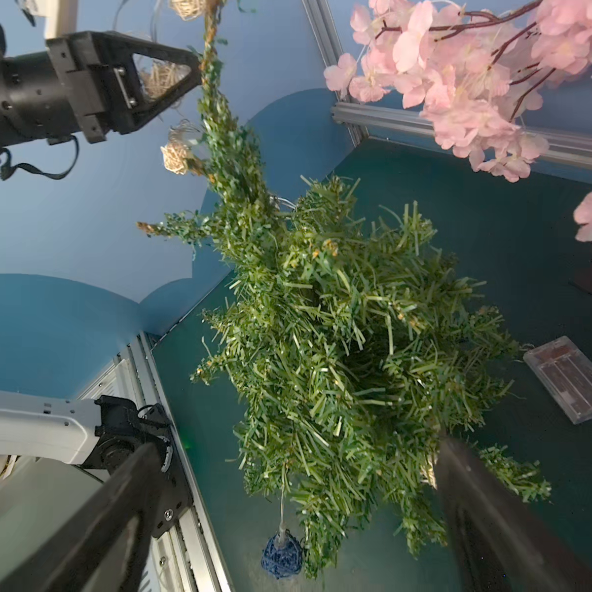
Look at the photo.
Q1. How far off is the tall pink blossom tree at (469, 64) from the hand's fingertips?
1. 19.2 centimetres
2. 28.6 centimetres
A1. 2.

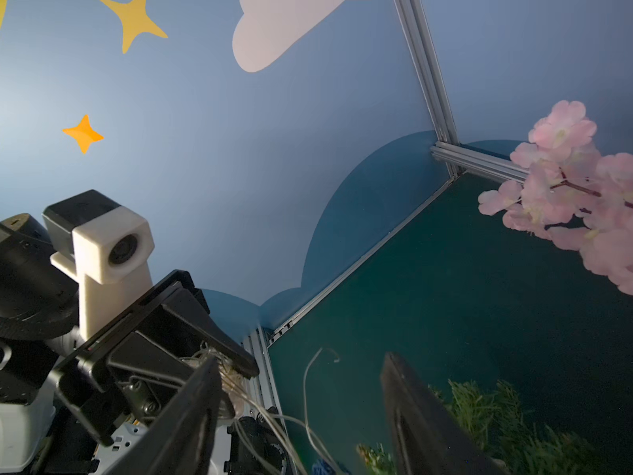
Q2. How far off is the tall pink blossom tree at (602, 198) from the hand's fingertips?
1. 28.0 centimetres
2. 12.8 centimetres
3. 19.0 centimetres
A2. 1.

